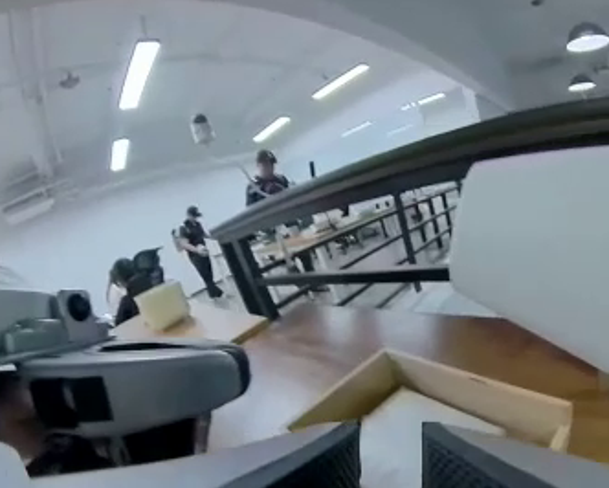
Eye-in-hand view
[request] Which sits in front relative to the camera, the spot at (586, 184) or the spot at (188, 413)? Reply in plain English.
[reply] The closer one is the spot at (188, 413).
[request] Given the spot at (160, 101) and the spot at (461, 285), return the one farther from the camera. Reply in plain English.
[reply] The spot at (160, 101) is further away.
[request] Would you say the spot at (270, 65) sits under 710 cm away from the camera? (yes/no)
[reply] yes
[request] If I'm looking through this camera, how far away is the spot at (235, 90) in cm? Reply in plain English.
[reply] It's roughly 452 cm from the lens.
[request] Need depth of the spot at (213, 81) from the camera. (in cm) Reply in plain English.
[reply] Estimated at 411 cm.
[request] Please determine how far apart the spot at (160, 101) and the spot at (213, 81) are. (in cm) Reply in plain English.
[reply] roughly 83 cm
